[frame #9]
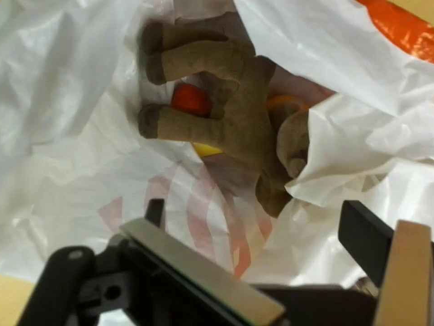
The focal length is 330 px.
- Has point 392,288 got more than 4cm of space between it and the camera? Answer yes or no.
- Yes.
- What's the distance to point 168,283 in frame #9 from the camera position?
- The depth is 9.0cm.
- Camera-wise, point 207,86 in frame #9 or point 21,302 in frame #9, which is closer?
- Point 207,86 in frame #9 is closest.
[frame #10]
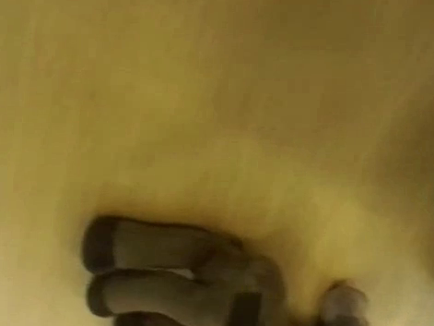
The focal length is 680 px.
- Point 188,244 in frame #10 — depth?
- 42.5cm.
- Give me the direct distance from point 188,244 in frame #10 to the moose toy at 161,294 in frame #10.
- The distance is about 3.4cm.
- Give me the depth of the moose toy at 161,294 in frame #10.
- Close to 42.0cm.
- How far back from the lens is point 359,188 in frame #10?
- 42.9cm, roughly.
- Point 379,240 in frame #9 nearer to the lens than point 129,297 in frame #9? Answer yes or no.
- No.
